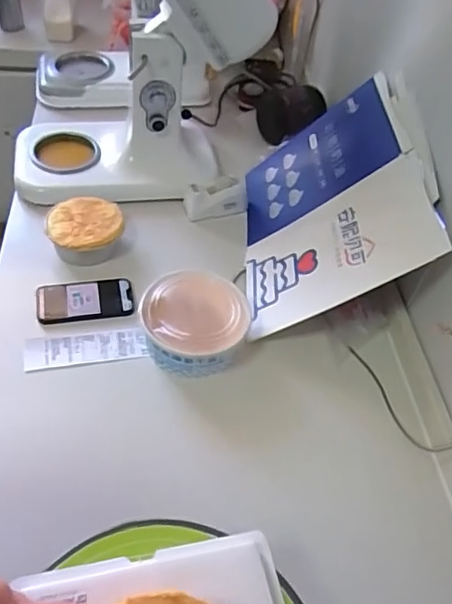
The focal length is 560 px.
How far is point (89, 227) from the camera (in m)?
0.921
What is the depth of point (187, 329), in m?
0.781
